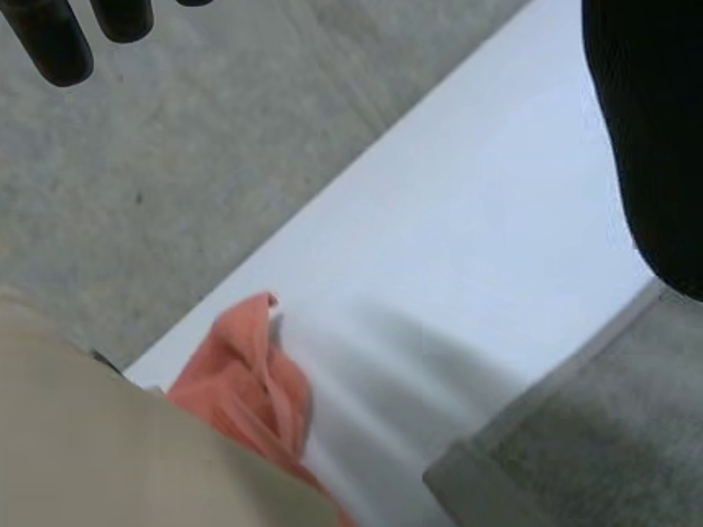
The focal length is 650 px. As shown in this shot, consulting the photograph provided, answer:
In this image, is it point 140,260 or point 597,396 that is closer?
point 597,396

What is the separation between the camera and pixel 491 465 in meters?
0.215

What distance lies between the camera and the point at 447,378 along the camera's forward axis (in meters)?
0.264

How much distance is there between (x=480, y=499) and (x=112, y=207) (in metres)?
0.404

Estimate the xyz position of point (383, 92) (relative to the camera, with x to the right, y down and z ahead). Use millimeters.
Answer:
(29, -158, 591)

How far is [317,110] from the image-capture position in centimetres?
56.9

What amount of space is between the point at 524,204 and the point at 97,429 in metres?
0.241

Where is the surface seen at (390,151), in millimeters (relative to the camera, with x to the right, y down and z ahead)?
(32, -94, 541)

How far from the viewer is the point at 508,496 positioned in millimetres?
202

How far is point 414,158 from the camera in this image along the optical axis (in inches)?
19.27

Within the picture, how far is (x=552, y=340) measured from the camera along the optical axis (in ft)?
0.798

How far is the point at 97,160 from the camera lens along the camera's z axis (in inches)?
19.80

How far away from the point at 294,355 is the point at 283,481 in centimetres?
21.2

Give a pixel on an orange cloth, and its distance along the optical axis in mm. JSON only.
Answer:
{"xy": [258, 380], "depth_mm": 307}

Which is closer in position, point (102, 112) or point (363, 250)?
point (363, 250)

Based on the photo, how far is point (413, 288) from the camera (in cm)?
33.6

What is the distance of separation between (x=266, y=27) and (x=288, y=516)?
1.571 feet
